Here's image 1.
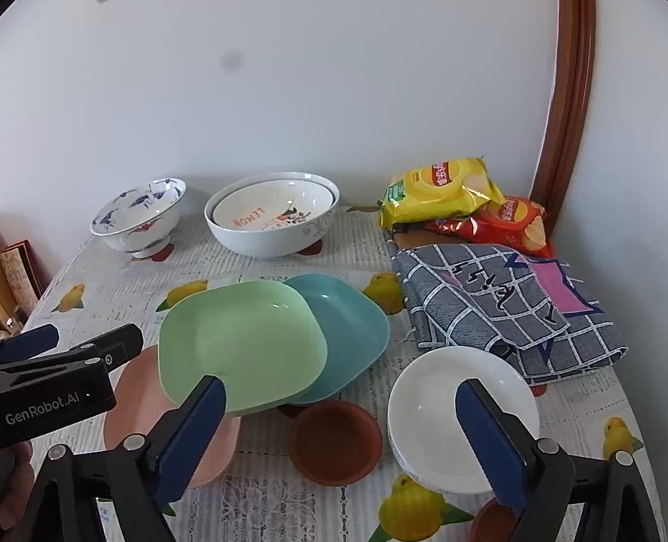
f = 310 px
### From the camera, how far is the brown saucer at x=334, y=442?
8.5 in

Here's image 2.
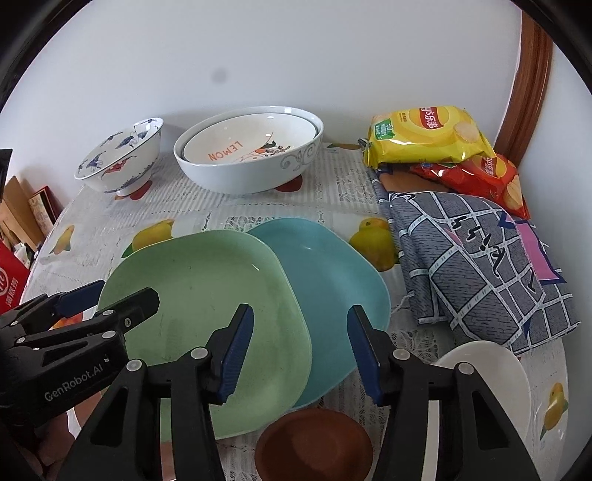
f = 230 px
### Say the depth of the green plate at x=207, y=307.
6.0 in

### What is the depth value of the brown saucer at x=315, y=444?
4.3 in

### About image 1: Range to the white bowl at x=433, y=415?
8.9 in

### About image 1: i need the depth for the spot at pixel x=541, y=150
19.3 in

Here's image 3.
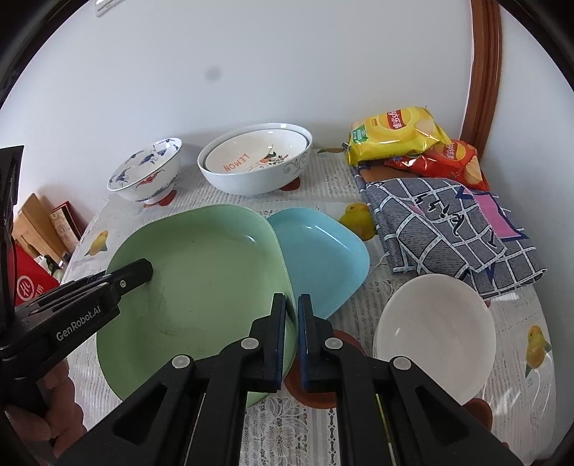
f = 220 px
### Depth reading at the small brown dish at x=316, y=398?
5.9 in

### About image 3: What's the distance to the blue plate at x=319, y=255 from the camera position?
10.1 in

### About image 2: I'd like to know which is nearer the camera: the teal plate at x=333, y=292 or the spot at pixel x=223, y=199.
The teal plate at x=333, y=292

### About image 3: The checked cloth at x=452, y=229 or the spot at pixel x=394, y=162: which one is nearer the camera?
The checked cloth at x=452, y=229

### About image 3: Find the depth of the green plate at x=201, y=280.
6.1 in

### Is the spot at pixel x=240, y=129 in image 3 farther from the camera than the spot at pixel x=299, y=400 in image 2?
Yep

